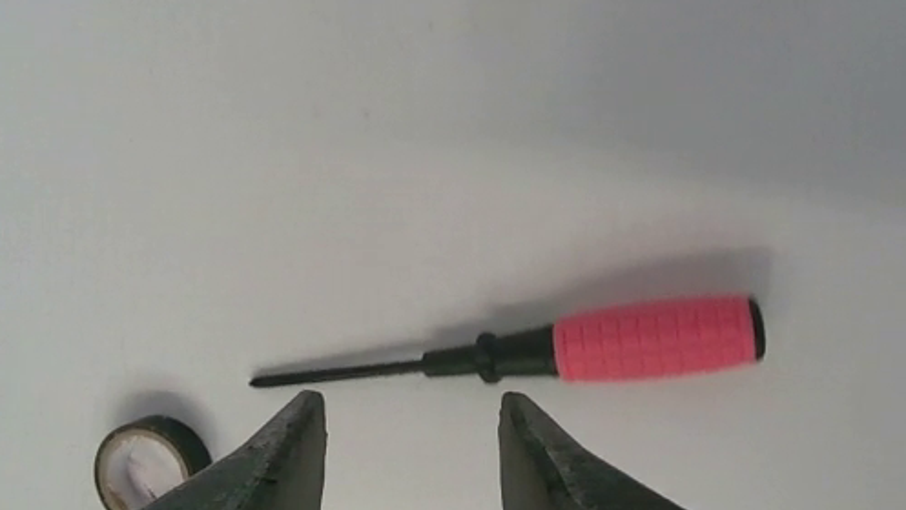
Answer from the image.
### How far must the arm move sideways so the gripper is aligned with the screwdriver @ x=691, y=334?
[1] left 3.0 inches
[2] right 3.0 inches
2

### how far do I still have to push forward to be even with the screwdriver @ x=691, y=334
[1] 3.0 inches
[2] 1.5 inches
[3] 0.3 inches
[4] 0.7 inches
2

